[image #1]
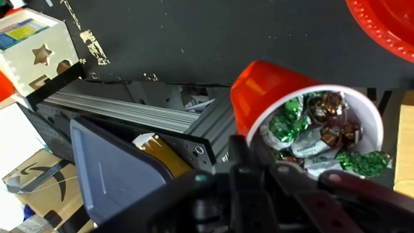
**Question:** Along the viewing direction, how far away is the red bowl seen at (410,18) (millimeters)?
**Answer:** 256

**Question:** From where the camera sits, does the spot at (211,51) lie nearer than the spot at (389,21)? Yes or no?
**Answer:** no

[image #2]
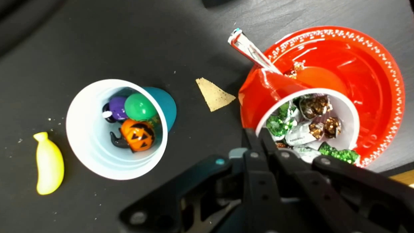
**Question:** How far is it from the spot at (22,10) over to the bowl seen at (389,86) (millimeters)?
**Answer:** 475

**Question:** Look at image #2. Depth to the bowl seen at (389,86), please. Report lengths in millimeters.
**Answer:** 271

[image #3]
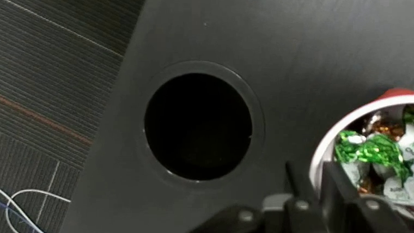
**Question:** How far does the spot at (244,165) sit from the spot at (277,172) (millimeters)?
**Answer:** 23

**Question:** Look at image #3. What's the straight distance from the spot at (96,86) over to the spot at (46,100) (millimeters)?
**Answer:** 147

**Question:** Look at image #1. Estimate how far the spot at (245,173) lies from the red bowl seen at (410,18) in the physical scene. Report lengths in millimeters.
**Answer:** 218

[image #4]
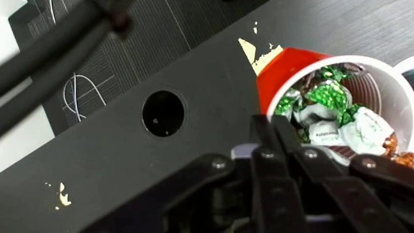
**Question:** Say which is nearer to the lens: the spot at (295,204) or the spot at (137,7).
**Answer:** spot at (295,204)

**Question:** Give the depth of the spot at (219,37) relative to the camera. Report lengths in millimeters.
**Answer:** 516

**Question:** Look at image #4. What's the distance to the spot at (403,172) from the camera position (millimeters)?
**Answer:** 118

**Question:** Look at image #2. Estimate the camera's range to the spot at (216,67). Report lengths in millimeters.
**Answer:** 332

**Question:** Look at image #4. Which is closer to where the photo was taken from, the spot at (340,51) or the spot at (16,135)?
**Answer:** spot at (340,51)

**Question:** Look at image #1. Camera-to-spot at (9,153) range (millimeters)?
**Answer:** 1111

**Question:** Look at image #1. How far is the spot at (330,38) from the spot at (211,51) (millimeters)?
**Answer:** 170

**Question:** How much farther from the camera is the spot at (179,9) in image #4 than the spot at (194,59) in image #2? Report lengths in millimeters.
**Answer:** 1003

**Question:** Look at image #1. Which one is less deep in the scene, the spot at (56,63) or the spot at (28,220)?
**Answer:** spot at (56,63)

